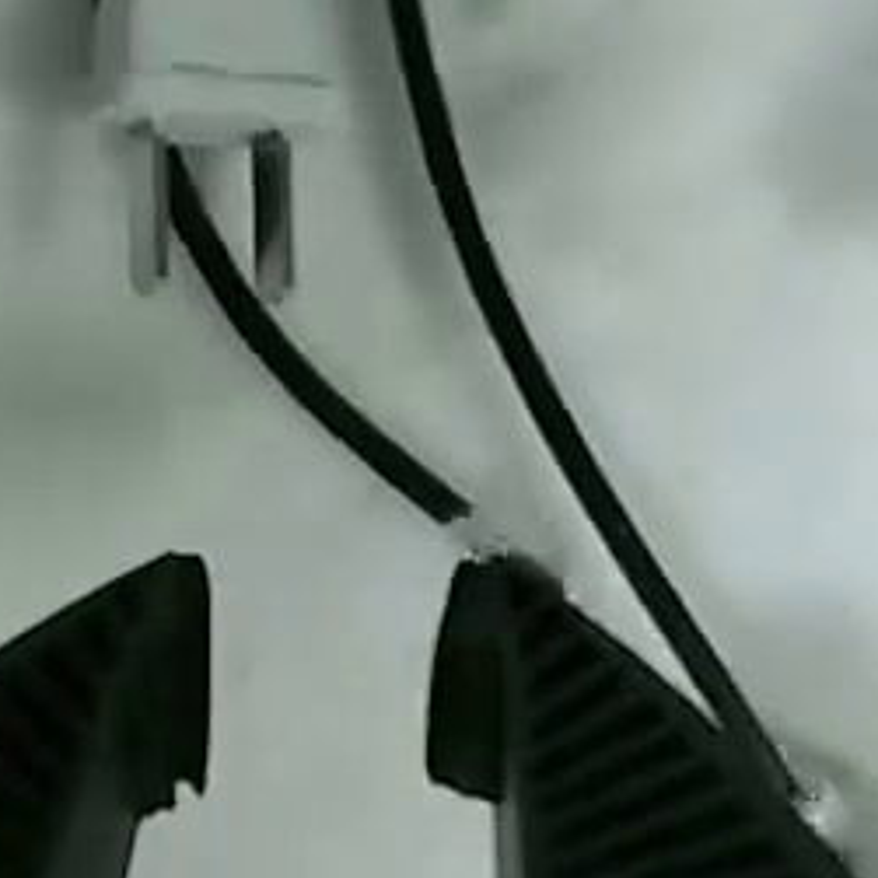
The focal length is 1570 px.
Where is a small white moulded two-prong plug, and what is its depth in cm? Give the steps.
Location: (208, 33)
Edges: (99, 10), (316, 10)
Apparent size = 316 - 99 = 217 px
Actual size ~ 2.1 cm
Distance from the camera = focal length * actual size / apparent size = 1570 * 2.1 / 217 = 15.2 cm
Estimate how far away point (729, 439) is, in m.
0.16
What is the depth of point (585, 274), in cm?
16.2
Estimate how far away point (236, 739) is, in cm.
16.8
